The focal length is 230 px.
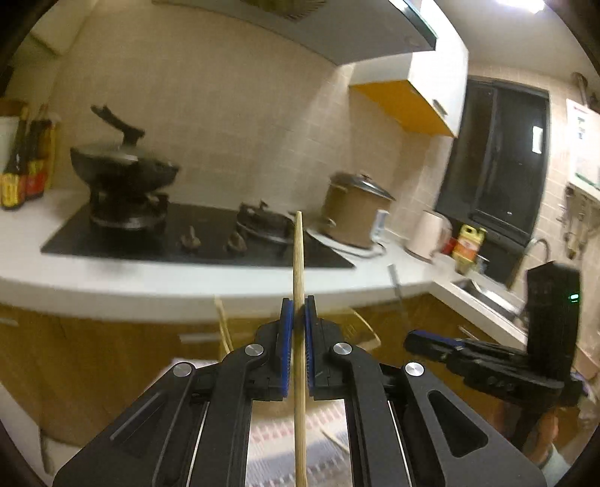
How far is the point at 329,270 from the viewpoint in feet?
1.77

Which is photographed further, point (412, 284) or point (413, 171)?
point (413, 171)

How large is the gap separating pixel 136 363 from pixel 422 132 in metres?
1.57

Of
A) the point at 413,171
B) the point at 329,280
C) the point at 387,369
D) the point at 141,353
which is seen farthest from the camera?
the point at 413,171

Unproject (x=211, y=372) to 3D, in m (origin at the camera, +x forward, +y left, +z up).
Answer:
(0.068, 0.031, -0.044)

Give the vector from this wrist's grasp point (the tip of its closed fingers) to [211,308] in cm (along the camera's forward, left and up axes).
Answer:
(18.8, 13.1, -5.4)

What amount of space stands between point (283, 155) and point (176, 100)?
0.48m

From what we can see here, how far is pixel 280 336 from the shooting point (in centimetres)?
9.4

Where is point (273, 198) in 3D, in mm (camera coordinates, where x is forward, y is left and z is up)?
(950, 111, 210)

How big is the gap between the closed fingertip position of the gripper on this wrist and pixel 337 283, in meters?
0.36

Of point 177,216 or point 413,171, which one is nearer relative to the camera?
point 177,216

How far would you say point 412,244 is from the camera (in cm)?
105.2

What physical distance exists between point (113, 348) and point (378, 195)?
2.748 ft

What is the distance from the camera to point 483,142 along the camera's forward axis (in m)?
1.08

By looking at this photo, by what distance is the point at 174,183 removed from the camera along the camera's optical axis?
0.72 meters

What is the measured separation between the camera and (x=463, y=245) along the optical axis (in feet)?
3.70

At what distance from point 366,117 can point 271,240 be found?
0.86 m

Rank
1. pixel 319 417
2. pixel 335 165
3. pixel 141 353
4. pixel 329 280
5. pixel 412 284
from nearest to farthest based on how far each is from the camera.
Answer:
pixel 319 417 → pixel 141 353 → pixel 329 280 → pixel 412 284 → pixel 335 165

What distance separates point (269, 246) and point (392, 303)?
1.368 feet

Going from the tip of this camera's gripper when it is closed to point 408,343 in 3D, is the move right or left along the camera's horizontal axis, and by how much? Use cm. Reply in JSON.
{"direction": "right", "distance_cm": 9.1}

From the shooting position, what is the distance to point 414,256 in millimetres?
1031

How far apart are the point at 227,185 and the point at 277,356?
83.7 centimetres

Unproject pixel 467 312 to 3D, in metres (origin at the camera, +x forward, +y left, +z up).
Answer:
(0.621, -0.578, -0.221)

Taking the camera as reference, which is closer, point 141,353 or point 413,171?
point 141,353

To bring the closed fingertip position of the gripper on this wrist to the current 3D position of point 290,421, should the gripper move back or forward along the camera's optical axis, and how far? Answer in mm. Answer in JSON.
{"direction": "forward", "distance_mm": 125}

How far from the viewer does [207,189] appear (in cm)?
79.3

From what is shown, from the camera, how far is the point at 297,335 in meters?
0.12
